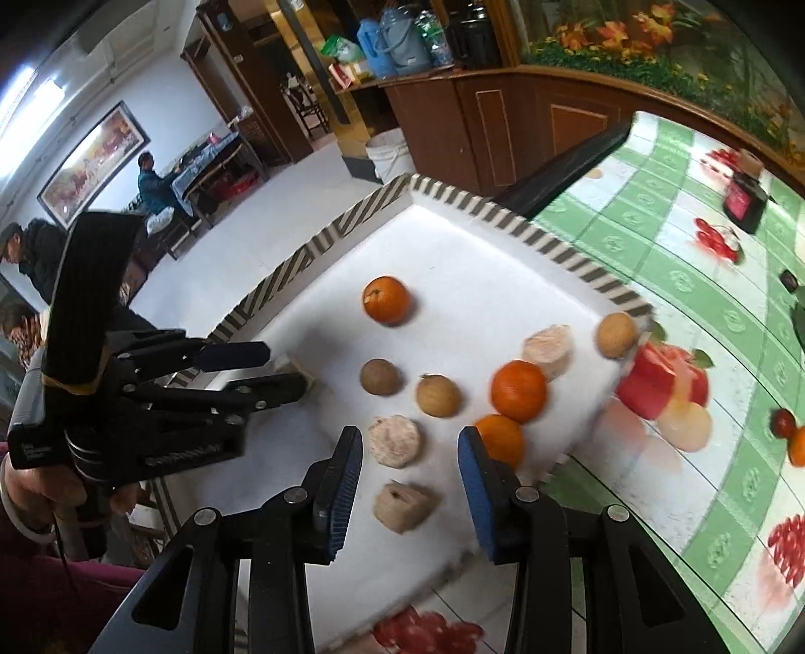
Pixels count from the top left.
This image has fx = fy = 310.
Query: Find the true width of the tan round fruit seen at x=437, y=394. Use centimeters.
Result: 2.5
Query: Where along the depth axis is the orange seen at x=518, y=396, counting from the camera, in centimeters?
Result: 14.7
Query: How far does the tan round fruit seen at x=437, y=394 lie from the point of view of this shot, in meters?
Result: 0.163
